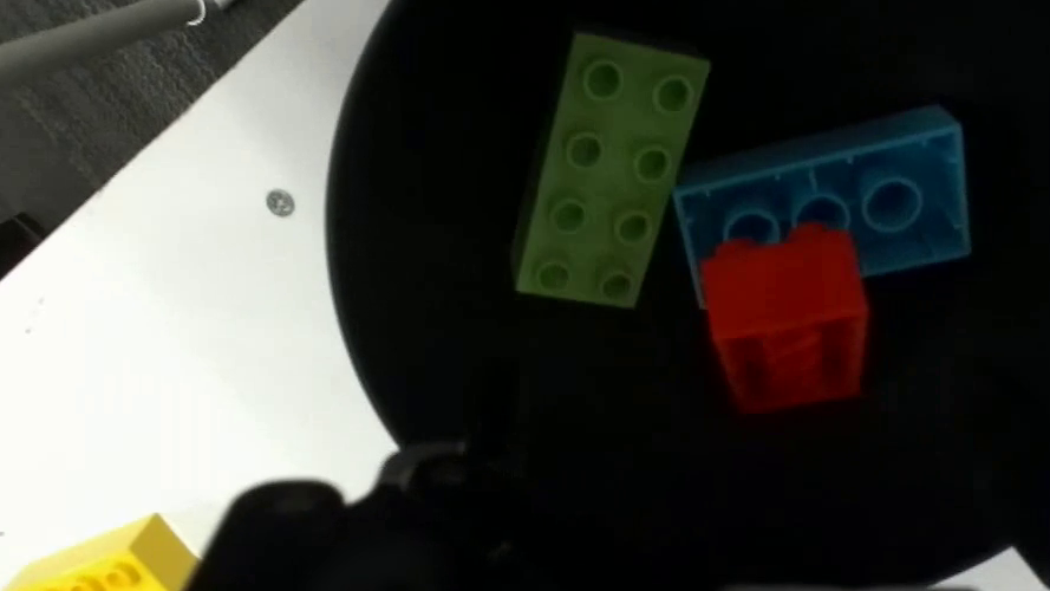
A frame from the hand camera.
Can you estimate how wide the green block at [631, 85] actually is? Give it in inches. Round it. I'd say 1 inch.
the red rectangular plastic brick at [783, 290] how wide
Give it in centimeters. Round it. Close to 3 centimeters.
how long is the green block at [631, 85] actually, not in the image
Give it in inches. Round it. I'd guess 2 inches.
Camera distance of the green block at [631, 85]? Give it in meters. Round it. I'd say 0.18 meters.
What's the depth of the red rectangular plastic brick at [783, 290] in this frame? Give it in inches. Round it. Roughly 7 inches.
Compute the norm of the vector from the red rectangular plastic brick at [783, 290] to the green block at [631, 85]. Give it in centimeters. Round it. The distance is about 5 centimeters.
